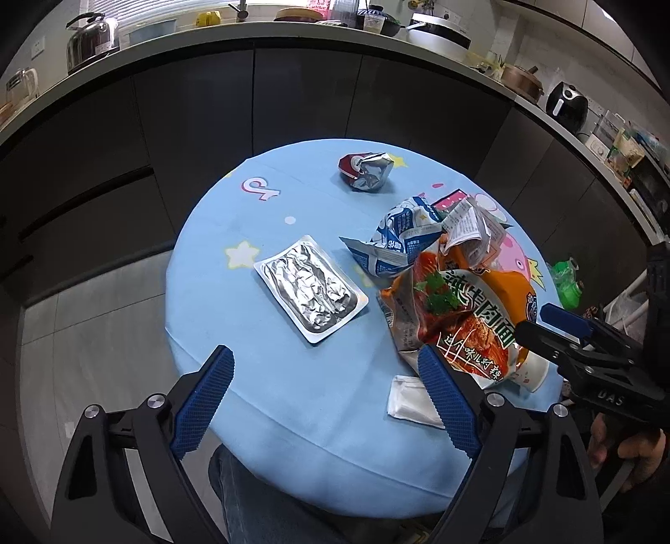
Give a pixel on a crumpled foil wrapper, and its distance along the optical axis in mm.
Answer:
[365,170], 334 mm

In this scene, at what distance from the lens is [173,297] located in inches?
8.59

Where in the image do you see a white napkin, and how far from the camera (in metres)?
(411,403), 0.189 metres

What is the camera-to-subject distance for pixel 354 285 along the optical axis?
24.2cm

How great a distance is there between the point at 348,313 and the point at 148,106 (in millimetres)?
756

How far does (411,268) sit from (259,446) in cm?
18.0

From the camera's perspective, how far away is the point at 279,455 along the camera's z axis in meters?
0.159

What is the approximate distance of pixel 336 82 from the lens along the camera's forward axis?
0.642 metres

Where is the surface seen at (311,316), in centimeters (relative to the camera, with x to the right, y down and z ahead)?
(-1.5, 3.0, 22.2)

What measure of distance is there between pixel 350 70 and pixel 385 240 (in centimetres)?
74.2

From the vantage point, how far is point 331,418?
0.182 metres

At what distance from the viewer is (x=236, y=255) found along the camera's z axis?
25.7cm

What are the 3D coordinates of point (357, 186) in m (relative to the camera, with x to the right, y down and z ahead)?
(0.041, -0.133, 0.343)

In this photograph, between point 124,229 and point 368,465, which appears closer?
point 368,465

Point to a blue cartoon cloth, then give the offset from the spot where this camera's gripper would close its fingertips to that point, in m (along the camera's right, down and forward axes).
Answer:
(294, 397), offset (-0.027, 0.056, 0.057)

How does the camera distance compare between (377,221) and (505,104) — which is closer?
(377,221)

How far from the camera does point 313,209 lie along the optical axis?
31.3cm

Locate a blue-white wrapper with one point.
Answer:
(401, 242)

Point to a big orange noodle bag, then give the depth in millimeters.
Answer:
(469, 317), 196 millimeters

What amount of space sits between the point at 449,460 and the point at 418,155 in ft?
1.665

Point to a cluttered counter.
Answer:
[336, 38]

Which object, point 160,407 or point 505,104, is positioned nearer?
point 160,407

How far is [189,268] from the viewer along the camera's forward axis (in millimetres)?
239
